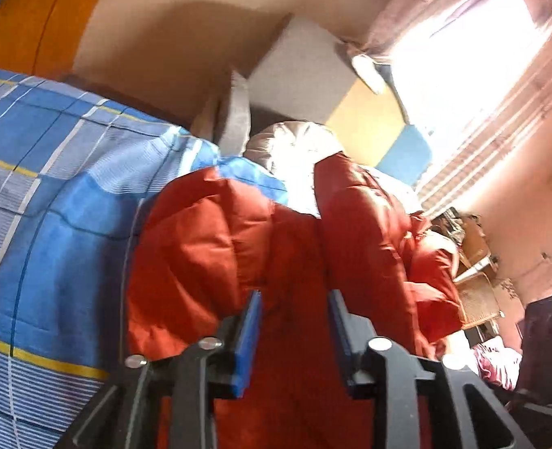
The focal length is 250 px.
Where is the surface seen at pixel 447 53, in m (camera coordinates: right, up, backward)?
(0.958, 1.008, -0.922)

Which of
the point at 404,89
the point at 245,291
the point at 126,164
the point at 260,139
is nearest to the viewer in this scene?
the point at 245,291

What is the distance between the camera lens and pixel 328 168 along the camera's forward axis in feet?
0.670

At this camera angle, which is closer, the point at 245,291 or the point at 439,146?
the point at 245,291

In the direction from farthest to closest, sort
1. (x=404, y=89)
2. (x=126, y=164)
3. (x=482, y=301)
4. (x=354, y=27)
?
(x=482, y=301), (x=404, y=89), (x=354, y=27), (x=126, y=164)

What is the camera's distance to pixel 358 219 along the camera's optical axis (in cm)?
15.9

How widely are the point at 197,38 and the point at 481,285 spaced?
2.233 metres

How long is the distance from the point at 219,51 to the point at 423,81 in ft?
3.666

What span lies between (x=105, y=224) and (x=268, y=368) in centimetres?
17.2

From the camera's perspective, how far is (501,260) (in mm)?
2025

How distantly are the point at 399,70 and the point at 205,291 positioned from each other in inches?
53.46

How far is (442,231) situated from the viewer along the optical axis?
171.6cm

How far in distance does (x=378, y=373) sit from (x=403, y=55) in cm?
120.6

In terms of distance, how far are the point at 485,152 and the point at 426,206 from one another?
634mm

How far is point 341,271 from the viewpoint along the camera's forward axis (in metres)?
0.155

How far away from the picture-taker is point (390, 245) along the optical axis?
0.140 meters

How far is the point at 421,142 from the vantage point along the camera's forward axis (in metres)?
1.160

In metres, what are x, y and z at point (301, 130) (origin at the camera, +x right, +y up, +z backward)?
(0.082, 0.312, -0.782)

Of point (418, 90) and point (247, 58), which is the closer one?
point (247, 58)

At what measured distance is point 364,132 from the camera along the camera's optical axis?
104.1cm

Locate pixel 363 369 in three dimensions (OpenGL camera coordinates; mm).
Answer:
(27, -45, -65)

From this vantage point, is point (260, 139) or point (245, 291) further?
point (260, 139)

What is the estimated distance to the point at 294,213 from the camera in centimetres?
20.0
